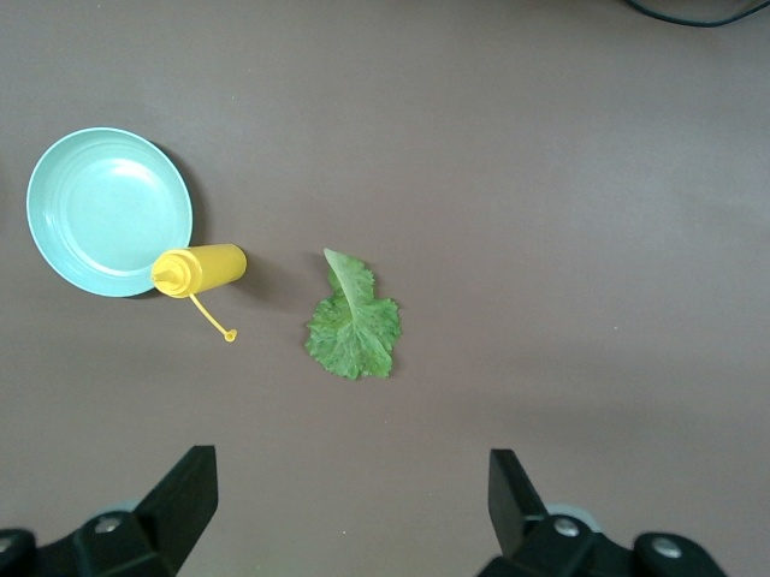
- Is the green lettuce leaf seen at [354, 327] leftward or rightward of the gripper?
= left
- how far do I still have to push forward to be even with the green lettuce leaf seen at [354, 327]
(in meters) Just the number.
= 0.403
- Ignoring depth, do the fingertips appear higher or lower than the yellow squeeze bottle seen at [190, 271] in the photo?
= lower
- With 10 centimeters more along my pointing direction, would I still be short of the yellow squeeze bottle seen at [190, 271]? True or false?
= true
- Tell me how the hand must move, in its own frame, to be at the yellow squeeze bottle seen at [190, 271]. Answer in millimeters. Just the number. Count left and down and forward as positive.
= +172, -46, +281
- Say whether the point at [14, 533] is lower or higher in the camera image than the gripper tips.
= lower
